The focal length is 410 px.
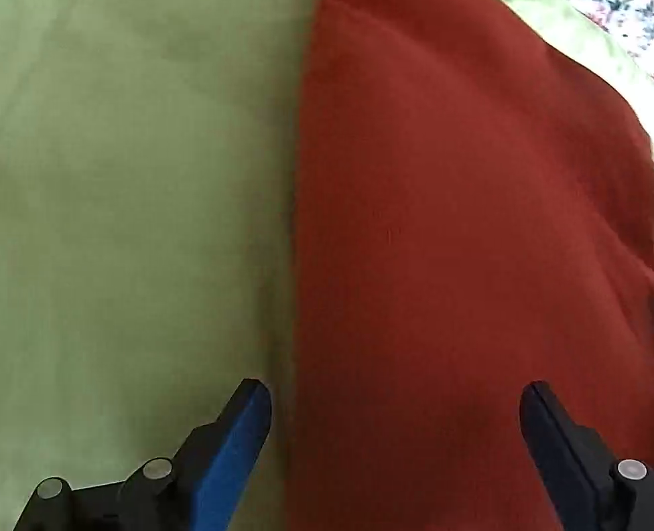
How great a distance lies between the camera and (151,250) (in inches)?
4.56

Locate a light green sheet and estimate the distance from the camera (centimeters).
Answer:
[68,128], 10.8 centimeters

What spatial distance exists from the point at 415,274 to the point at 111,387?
98 millimetres

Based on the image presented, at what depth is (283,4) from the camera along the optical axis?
150 mm

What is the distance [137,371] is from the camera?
4.16 inches

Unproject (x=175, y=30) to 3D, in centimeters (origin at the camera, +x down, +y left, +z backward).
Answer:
(-8.5, 5.9, -12.7)

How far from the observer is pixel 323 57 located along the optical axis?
147 millimetres

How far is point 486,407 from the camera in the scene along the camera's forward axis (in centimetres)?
12.1

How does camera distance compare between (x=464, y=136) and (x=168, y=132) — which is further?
(x=464, y=136)

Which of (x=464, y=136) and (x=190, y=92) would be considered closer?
(x=190, y=92)

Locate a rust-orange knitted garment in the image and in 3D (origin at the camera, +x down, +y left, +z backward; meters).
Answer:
(470,262), at (-0.001, -0.050, -0.138)

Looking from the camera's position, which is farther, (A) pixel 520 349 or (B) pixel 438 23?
(B) pixel 438 23

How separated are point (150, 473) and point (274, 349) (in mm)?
60

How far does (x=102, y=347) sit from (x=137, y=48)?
9.8cm

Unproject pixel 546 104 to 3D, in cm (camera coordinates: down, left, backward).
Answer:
(-9.0, -11.5, -18.9)

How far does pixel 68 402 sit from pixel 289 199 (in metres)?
0.095

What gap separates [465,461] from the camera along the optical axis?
0.371 feet

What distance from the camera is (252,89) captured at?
140 mm

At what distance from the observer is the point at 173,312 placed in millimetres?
115
